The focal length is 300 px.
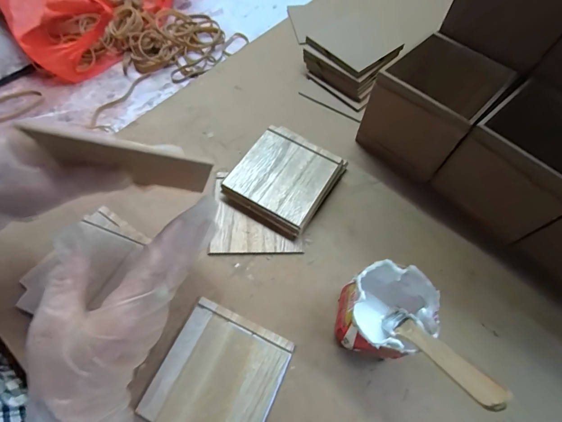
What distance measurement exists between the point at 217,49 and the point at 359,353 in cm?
49.4

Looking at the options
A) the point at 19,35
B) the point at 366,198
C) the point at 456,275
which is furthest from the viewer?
the point at 19,35

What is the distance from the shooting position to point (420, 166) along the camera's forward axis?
1.225 ft

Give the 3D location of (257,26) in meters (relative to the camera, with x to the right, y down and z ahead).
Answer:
(-0.042, -0.331, 0.543)

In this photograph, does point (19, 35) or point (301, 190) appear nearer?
point (301, 190)

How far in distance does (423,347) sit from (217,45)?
515 millimetres

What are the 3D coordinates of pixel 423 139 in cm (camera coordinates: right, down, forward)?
(16.4, -8.1, 34.7)

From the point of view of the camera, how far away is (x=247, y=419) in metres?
0.260

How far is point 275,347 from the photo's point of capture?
28.7cm

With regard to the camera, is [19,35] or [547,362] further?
[19,35]

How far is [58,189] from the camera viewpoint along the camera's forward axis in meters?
0.224

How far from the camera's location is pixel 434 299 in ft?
0.802

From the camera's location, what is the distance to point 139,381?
0.902 feet

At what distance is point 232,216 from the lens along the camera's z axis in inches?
13.98

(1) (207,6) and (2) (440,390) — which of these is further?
(1) (207,6)

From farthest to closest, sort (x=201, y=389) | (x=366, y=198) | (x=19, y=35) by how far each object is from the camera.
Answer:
(x=19, y=35)
(x=366, y=198)
(x=201, y=389)

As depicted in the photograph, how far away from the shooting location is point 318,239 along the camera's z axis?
348 mm

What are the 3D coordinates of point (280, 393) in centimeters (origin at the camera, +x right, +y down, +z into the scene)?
(0.0, 16.6, 27.4)

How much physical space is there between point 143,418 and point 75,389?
10.1 cm

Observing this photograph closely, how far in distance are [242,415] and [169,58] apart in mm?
496

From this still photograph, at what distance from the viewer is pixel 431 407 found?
26.9cm

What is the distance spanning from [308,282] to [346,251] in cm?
5.9

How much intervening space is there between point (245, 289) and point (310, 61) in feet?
1.166
